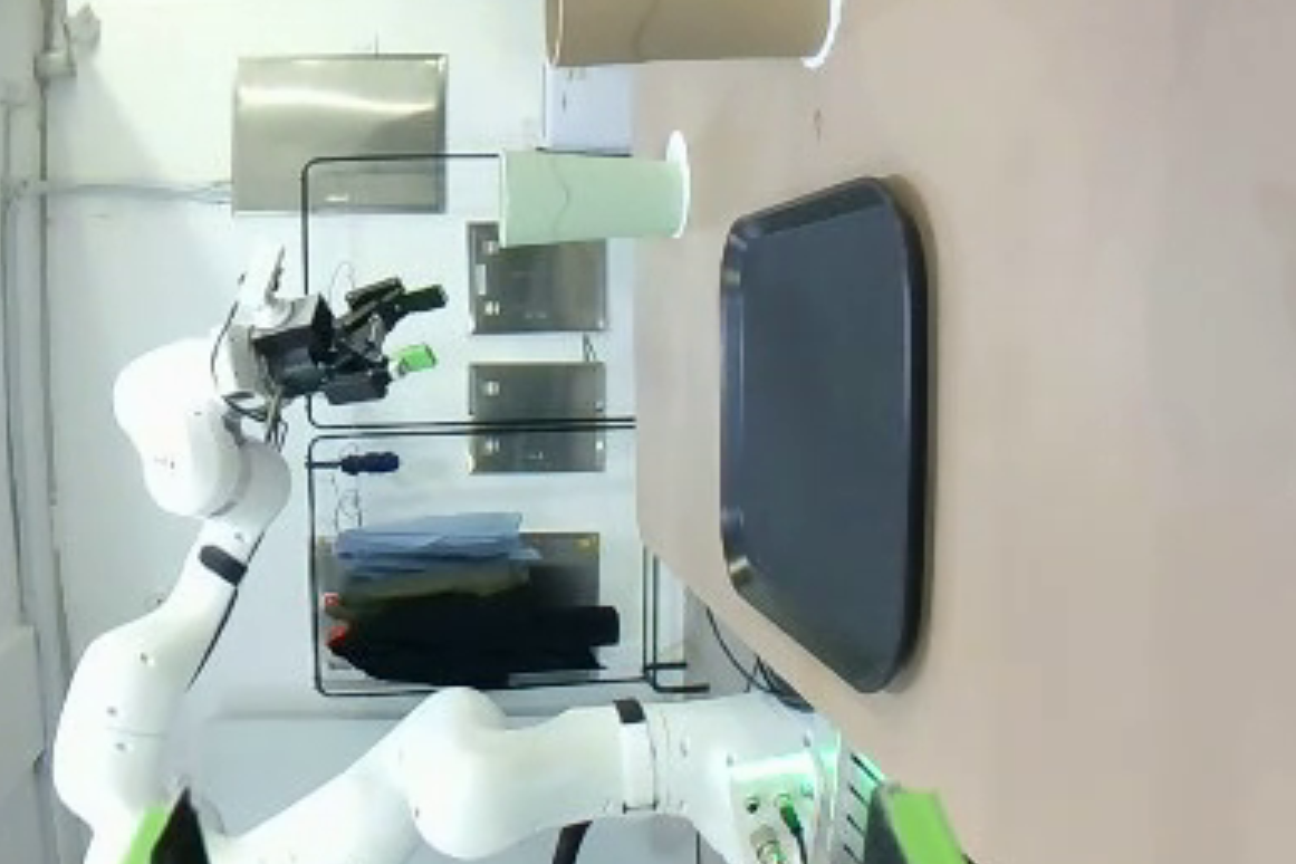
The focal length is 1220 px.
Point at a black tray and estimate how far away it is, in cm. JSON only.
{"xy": [822, 269], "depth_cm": 67.1}
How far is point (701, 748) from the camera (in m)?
1.103
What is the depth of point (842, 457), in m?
0.651
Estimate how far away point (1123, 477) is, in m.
0.388
